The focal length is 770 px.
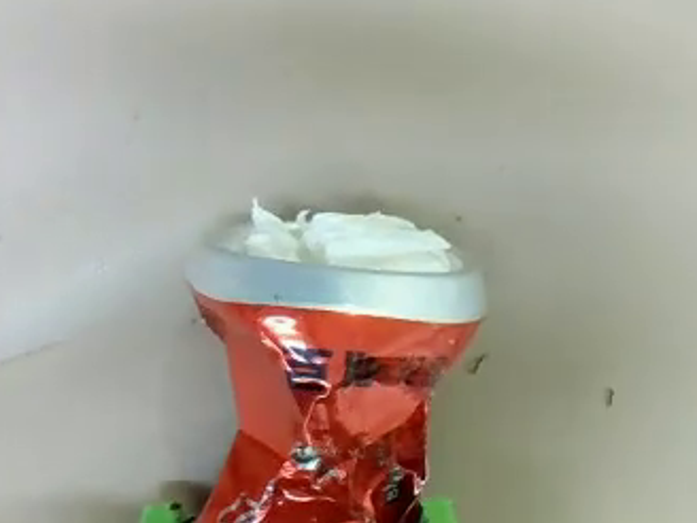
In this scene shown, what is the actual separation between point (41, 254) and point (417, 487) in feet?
0.277

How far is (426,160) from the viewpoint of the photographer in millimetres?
153

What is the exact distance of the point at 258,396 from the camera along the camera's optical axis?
0.120 meters

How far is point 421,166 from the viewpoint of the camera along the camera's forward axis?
153mm

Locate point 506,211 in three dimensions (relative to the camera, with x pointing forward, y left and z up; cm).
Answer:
(15.7, -3.3, 1.1)

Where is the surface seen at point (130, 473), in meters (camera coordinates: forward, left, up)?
(0.152, 0.045, -0.044)

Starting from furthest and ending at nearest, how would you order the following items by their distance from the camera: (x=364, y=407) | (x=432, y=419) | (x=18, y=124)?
(x=432, y=419) → (x=18, y=124) → (x=364, y=407)

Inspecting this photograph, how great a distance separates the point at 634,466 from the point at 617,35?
9.8 centimetres

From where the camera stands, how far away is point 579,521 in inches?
6.67

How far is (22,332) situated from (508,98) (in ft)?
0.359

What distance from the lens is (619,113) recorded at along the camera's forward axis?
158mm

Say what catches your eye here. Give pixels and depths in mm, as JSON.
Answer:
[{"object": "crushed shiny red metal can", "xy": [326, 422], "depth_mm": 116}, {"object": "bare beige table", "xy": [234, 32], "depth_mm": 144}]

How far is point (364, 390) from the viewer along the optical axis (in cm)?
11.6

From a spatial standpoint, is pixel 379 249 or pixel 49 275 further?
pixel 49 275

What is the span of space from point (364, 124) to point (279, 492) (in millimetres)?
73

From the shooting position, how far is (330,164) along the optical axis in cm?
15.0

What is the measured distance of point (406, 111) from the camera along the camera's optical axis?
15.1 centimetres

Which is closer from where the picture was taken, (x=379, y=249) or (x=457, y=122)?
(x=379, y=249)
